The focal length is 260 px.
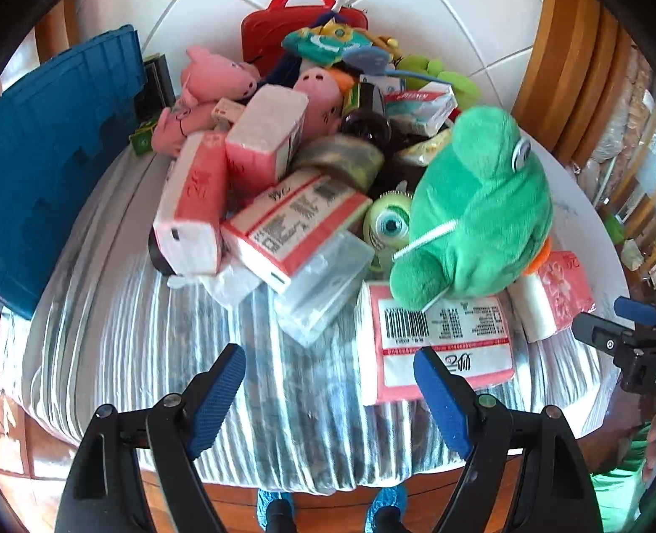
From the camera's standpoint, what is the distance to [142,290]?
0.232m

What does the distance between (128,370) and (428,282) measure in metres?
0.277

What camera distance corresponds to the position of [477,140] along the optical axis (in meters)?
0.103

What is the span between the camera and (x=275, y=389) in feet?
0.620

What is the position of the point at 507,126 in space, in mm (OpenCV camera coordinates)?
(87, -69, 90)

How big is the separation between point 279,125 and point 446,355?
0.228m

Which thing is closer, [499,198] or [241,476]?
[499,198]

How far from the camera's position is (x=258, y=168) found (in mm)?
214

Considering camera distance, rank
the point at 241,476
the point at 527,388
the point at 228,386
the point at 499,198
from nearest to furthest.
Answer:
the point at 228,386 → the point at 499,198 → the point at 241,476 → the point at 527,388

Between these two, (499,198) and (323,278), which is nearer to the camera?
(499,198)

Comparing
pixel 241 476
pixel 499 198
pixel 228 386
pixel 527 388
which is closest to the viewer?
pixel 228 386

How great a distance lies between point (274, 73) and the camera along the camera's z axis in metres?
0.336

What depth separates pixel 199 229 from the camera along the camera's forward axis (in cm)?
17.8

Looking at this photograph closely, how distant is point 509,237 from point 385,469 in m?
0.189

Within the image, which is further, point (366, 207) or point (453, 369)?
point (366, 207)

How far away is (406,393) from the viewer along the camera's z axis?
0.148 meters

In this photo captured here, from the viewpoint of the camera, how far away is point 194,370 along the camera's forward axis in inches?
7.59

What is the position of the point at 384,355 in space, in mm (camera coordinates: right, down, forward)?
(36, 57, 158)

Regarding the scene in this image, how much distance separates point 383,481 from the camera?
5.96 inches

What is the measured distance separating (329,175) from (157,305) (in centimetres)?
22.0

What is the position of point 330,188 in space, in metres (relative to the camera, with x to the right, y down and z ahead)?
(0.003, -0.072, 0.234)

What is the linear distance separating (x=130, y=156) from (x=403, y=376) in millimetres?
591

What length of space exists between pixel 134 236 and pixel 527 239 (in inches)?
15.89
